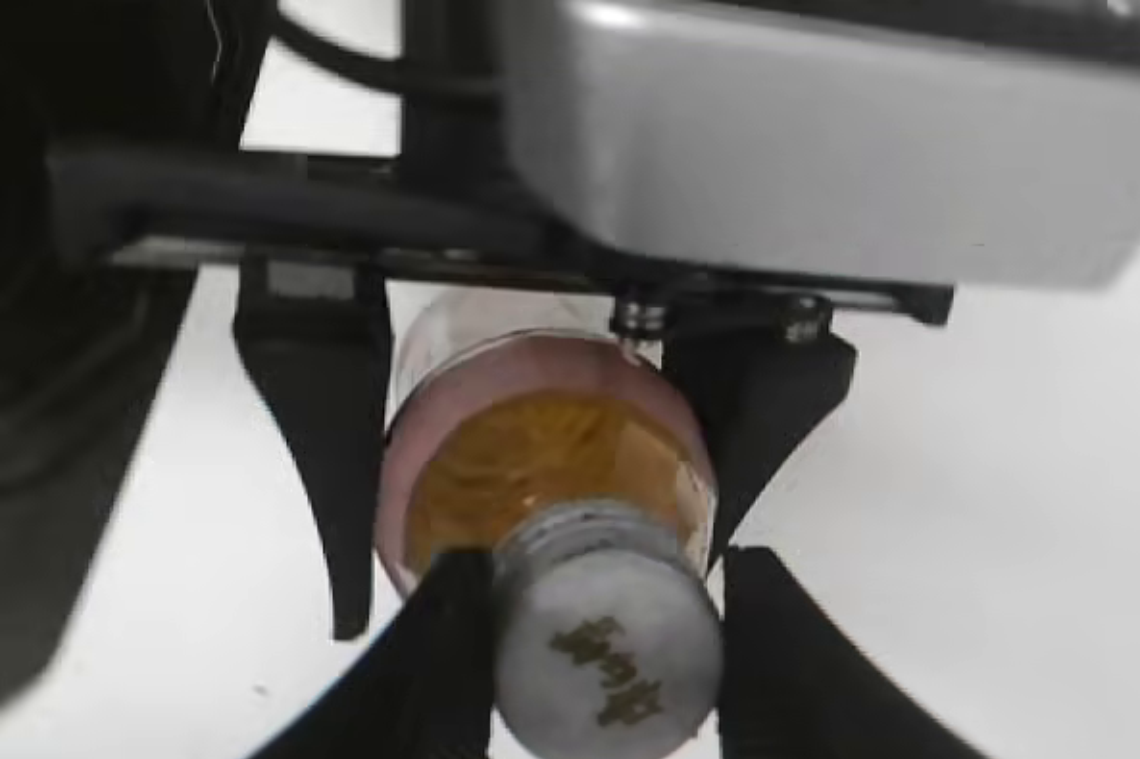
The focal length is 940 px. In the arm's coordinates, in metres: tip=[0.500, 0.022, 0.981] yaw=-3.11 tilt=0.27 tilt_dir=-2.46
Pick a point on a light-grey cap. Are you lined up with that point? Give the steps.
Light-grey cap: at (606, 660)
Where the gripper would land: (610, 623)
Offset right in the picture: about -0.004 m
Offset up in the picture: about 0.002 m
Picture right, in the arm's axes = (cos(yaw), sin(yaw)) = (cos(-3.11), sin(-3.11)) = (-1.000, -0.032)
Picture up, in the arm's axes = (-sin(yaw), cos(yaw)) = (0.032, -1.000)
Move = offset right * picture right + offset up * picture up = -0.004 * (-1.000, -0.032) + 0.002 * (0.032, -1.000) = (0.004, -0.002) m
New position = tip + move = (0.500, 0.022) + (0.004, -0.002) = (0.504, 0.020) m
Distance to move = sqrt(0.004^2 + (-0.002)^2) = 0.004 m
Lined up (within 0.02 m)? 0.004 < 0.02, so yes
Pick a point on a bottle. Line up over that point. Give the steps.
Bottle: at (521, 471)
Where the gripper would land: (610, 623)
Offset right in the picture: about -0.007 m
Offset up in the picture: about 0.011 m
Picture right, in the arm's axes = (cos(yaw), sin(yaw)) = (cos(-3.11), sin(-3.11)) = (-1.000, -0.032)
Picture up, in the arm's axes = (-sin(yaw), cos(yaw)) = (0.032, -1.000)
Move = offset right * picture right + offset up * picture up = -0.007 * (-1.000, -0.032) + 0.011 * (0.032, -1.000) = (0.007, -0.011) m
New position = tip + move = (0.500, 0.022) + (0.007, -0.011) = (0.507, 0.011) m
Distance to move = sqrt(0.007^2 + (-0.011)^2) = 0.013 m
Lined up already (within 0.02 m)? 0.013 < 0.02, so yes
